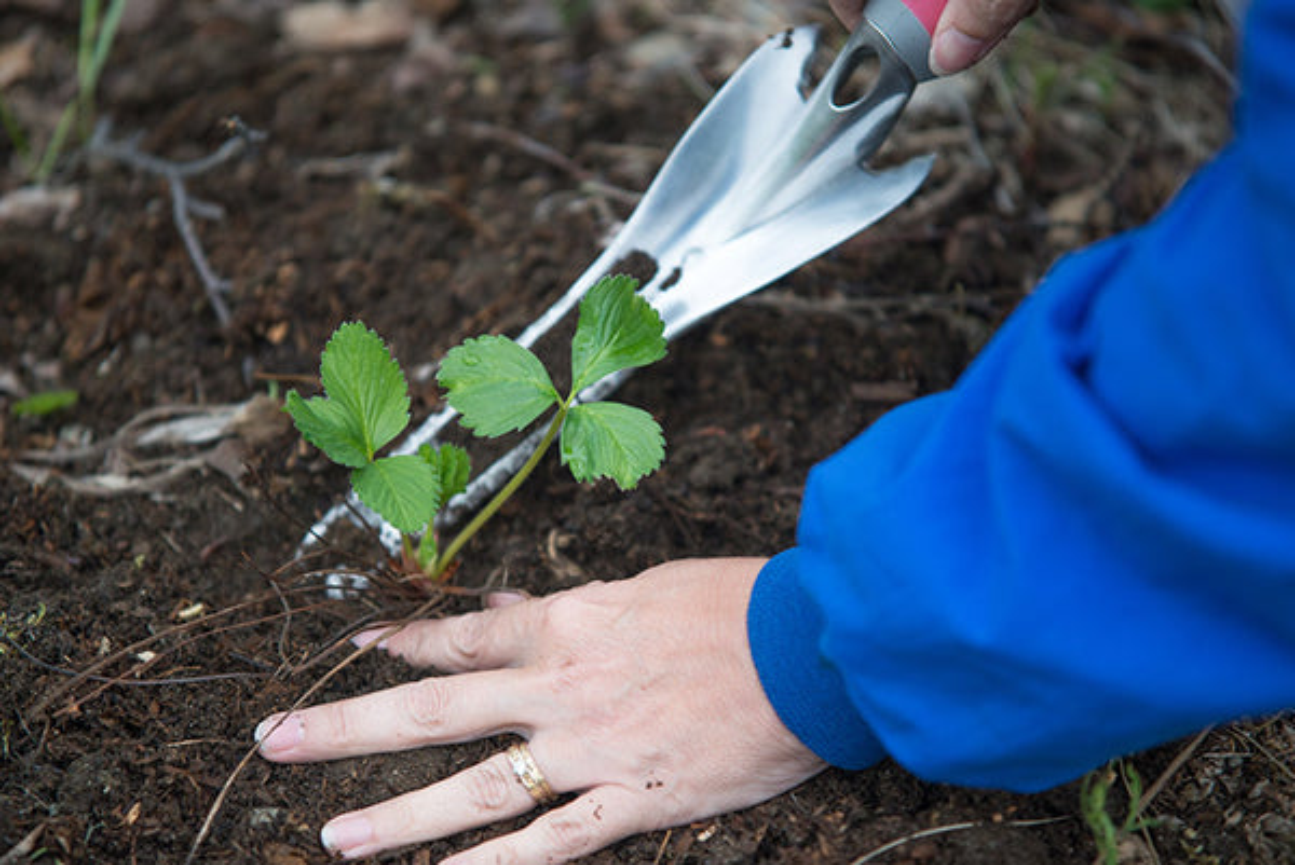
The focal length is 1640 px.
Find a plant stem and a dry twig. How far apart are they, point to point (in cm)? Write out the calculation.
Plant stem: pixel (501, 495), depth ≈ 53.5 cm
Dry twig: pixel (182, 195), depth ≈ 68.3 cm
Gap across the image ≈ 18.9 cm
Depth gap = 68.3 - 53.5 = 14.8 cm
Total distance = √(gap across the image² + depth gap²) = √(18.9² + 14.8²) = 24.0 cm
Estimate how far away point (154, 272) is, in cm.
67.1
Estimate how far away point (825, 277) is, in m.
0.658
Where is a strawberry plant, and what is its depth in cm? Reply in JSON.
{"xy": [486, 410], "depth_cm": 50.2}
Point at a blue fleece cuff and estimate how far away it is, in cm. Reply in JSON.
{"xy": [803, 669], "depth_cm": 48.0}
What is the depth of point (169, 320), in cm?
65.6
